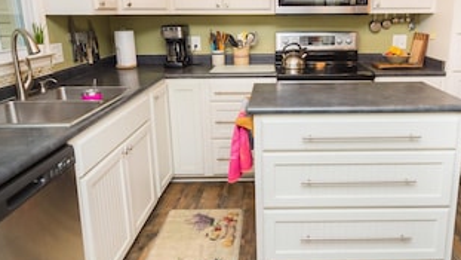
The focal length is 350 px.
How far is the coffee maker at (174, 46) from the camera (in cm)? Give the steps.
Opposite edges: (174, 24), (179, 67)
Actual size ≈ 39.3 cm
Size in pixels = √((179 − 174)² + (67 − 24)²) = 43 px
Depth = focal length × actual size ÷ size in pixels = 350 × 39.3 ÷ 43 = 319.9 cm
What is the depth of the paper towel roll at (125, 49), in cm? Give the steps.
Opposite edges: (124, 30), (127, 69)
Actual size ≈ 33.2 cm
Size in pixels = √((127 − 124)² + (69 − 30)²) = 39 px
Depth = focal length × actual size ÷ size in pixels = 350 × 33.2 ÷ 39 = 297.9 cm
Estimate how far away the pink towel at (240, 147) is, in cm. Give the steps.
Opposite edges: (243, 111), (237, 181)
Actual size ≈ 39.5 cm
Size in pixels = √((243 − 237)² + (181 − 111)²) = 70 px
Depth = focal length × actual size ÷ size in pixels = 350 × 39.5 ÷ 70 = 197.5 cm
